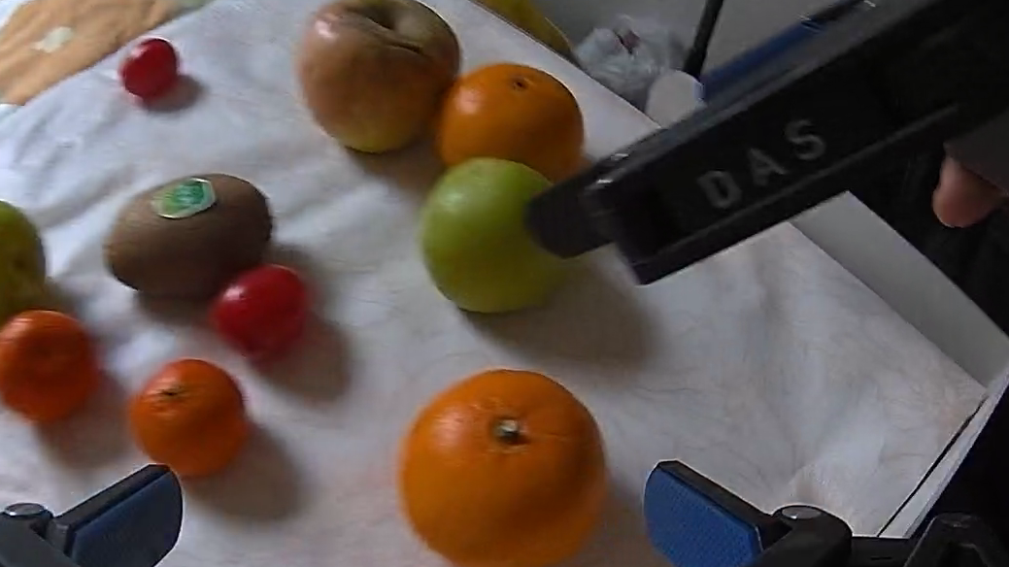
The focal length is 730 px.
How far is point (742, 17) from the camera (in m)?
0.734
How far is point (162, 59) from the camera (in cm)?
33.9
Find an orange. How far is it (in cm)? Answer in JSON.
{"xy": [502, 473], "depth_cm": 17.1}
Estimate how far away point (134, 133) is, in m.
0.325
